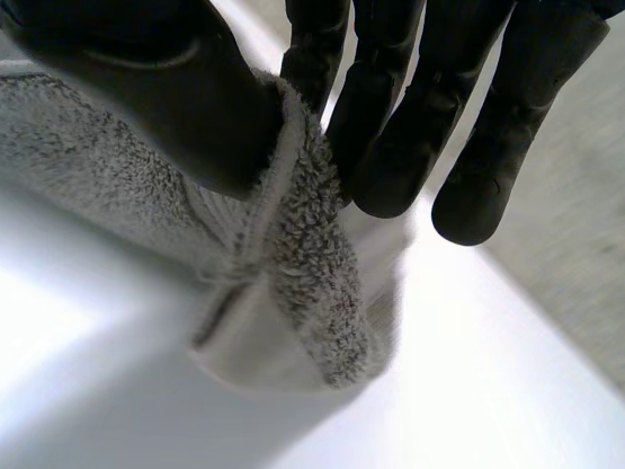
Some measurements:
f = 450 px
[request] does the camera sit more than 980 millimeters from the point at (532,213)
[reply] no
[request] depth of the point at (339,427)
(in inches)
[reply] 9.1 inches
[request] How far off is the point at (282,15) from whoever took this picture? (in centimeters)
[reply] 63.3 centimeters
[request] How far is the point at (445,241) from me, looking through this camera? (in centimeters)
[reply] 49.8 centimeters
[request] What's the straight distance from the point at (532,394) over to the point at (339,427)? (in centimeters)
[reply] 24.4 centimeters
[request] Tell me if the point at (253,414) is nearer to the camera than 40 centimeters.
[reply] yes
